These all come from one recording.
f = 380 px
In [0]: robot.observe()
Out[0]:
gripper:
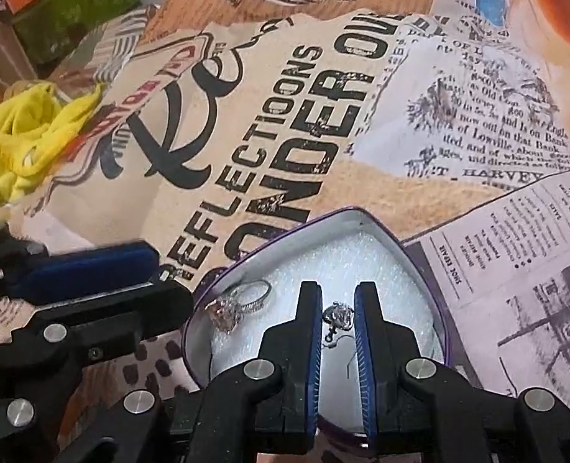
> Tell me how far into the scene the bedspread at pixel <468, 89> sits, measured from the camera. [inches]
9.1
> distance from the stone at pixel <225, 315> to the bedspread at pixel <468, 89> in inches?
8.4
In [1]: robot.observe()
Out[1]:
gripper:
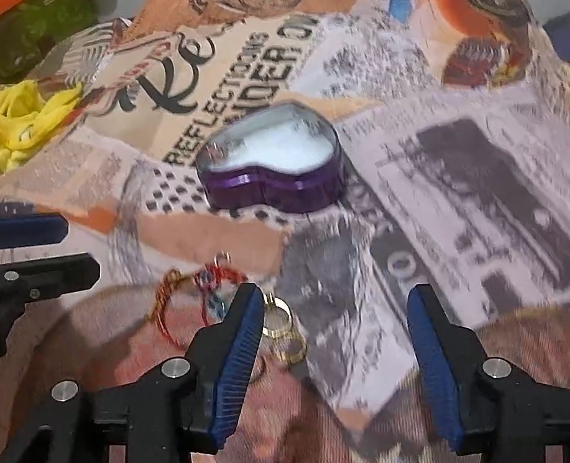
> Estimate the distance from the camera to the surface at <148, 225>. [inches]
10.4
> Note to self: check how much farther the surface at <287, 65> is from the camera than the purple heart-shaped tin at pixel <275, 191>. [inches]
5.2
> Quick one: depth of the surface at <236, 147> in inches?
10.8
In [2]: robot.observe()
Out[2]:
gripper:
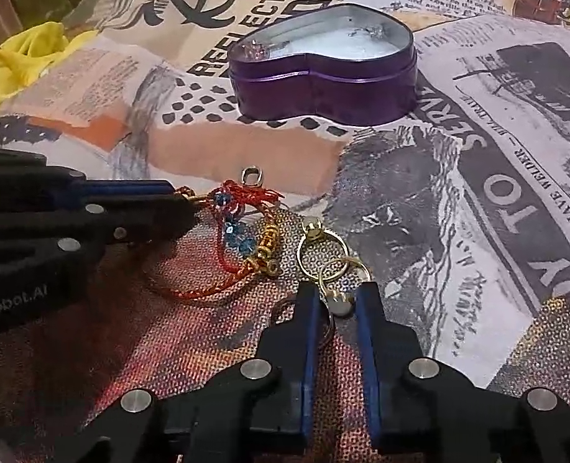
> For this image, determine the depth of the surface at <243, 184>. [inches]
6.8
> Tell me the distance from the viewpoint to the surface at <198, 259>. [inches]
5.9
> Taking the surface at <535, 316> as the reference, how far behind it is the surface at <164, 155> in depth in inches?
3.5
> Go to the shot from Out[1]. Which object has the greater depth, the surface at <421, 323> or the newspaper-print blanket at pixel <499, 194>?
newspaper-print blanket at pixel <499, 194>
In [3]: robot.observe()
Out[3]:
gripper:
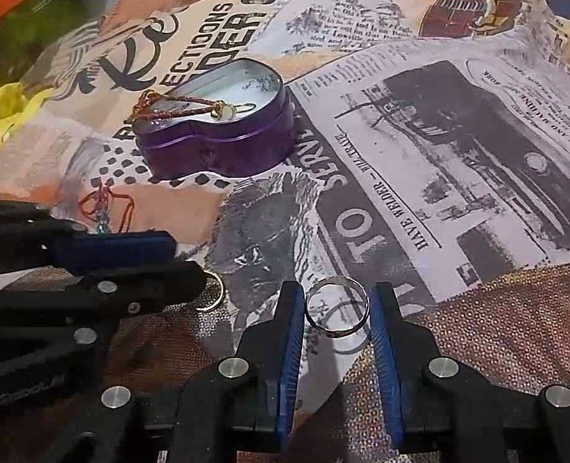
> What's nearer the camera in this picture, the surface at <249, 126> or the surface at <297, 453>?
surface at <297, 453>
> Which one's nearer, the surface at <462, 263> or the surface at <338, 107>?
surface at <462, 263>
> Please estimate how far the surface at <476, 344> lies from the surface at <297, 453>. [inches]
2.8
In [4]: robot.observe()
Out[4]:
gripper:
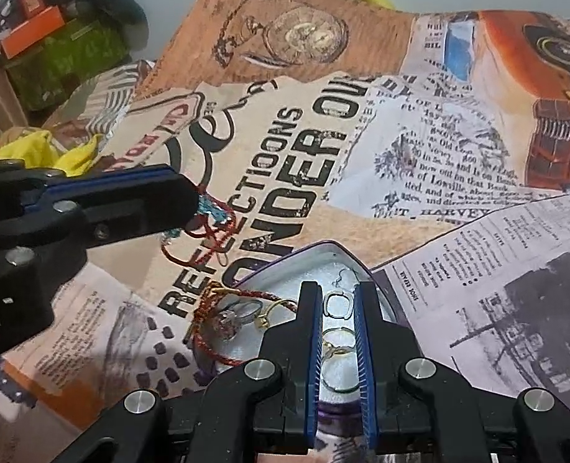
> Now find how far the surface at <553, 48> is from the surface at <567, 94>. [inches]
4.9
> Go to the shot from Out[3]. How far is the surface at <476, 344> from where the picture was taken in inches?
4.7
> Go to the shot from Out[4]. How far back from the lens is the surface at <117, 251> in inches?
10.4
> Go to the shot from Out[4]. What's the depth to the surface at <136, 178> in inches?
4.8
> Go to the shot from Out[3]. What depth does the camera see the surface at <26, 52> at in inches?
43.5
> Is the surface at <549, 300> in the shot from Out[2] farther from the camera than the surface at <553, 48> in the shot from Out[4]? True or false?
false
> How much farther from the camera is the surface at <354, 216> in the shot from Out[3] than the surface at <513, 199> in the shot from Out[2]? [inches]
1.6
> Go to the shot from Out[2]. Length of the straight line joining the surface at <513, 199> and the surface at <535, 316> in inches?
2.0
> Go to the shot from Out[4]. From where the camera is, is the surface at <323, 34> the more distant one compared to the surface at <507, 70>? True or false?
true
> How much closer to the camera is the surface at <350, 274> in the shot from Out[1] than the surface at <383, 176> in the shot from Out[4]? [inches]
2.5
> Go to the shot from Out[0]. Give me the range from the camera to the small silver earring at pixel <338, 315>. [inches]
5.8
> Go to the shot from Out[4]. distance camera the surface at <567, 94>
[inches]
15.8
